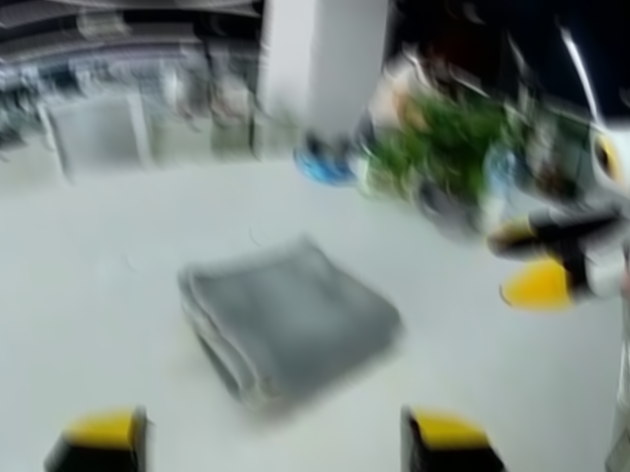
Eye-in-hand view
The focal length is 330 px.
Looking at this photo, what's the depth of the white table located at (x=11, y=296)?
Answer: 28.5 centimeters
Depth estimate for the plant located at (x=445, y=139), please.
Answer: 69.7 centimeters
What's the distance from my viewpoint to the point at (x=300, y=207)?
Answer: 68.1 centimeters
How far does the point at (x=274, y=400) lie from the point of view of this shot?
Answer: 24.3 centimeters
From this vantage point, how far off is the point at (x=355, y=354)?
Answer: 30.6 centimeters
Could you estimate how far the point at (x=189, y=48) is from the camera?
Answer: 540.1 centimeters
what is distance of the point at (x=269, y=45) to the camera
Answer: 362.5 centimeters
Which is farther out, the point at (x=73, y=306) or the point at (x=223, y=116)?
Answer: the point at (x=223, y=116)
